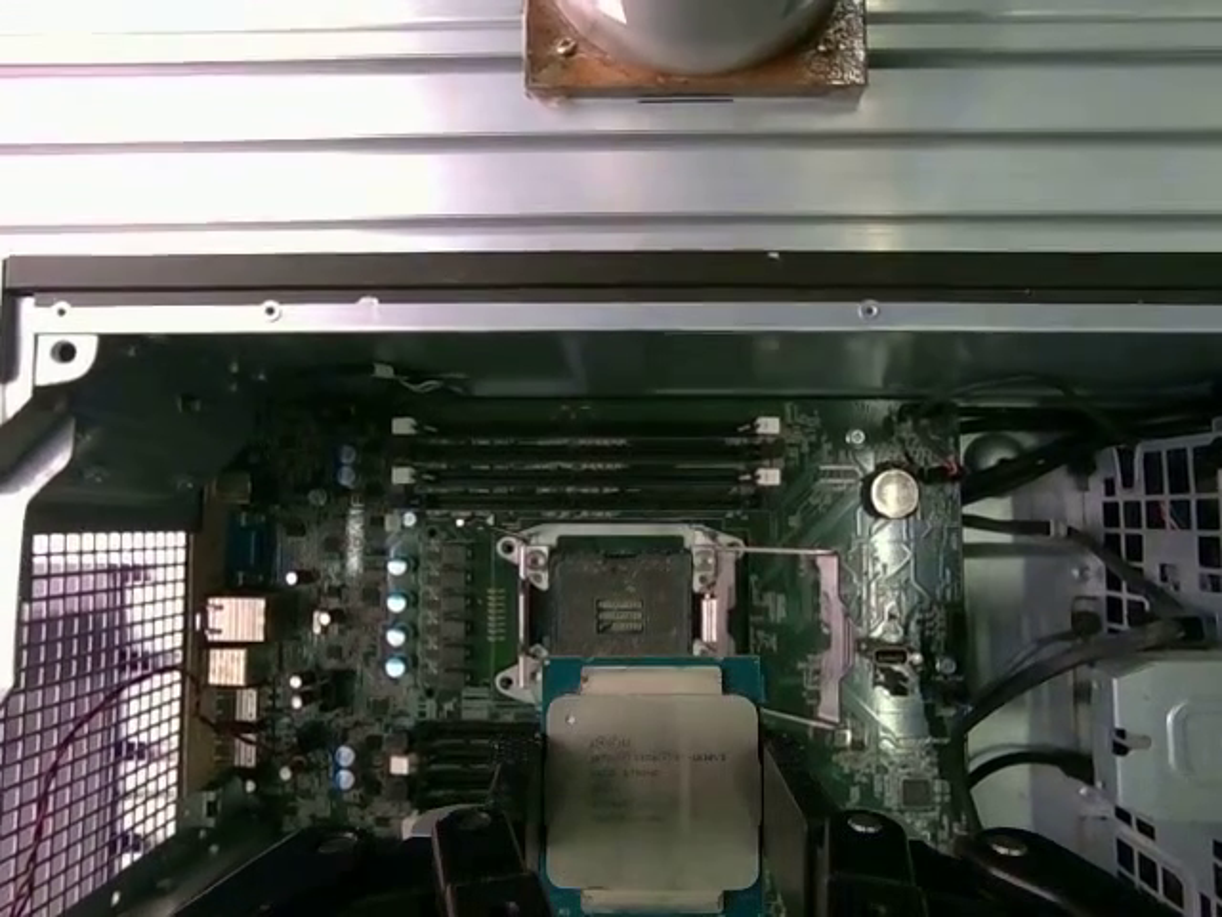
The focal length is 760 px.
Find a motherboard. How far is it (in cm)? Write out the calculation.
Pixel: (430, 545)
Endpoints: (209, 610), (963, 623)
Size in pixels = √((963 - 209)² + (623 - 610)²) = 754 px
Physical size ≈ 30.0 cm
Distance = focal length · physical size / size in pixels = 760 · 30.0 / 754 = 30.2 cm
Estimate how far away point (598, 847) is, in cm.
15.0
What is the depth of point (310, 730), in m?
0.311
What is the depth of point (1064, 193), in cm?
33.9
